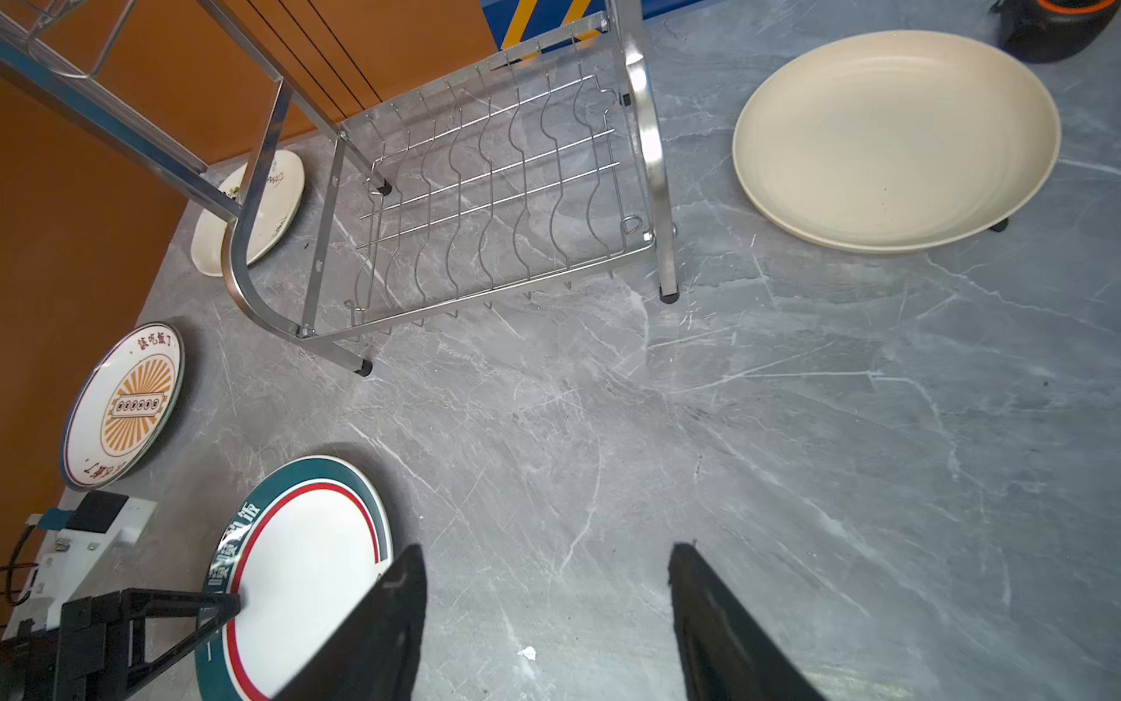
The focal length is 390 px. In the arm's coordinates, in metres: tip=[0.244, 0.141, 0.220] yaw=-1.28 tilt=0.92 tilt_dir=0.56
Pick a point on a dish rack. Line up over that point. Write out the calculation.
Dish rack: pixel (511, 164)
Going straight down, the gripper lands at: (642, 534)
Gap right in the picture ≈ -0.108 m
Gap up in the picture ≈ 0.357 m
Picture right, in the arm's axes = (cos(yaw), sin(yaw)) = (cos(-1.28), sin(-1.28)) = (0.287, -0.958)
Picture up, in the arm's axes = (-sin(yaw), cos(yaw)) = (0.958, 0.287)
Move = gap right × picture right + gap up × picture up = -0.108 × (0.287, -0.958) + 0.357 × (0.958, 0.287) = (0.311, 0.206) m
Target = tip + move = (0.244, 0.141) + (0.311, 0.206) = (0.555, 0.347) m
Distance to move = √(0.311² + 0.206²) = 0.373 m
Lined up before the move (within 0.02 m)? 0.373 ≥ 0.02, so no
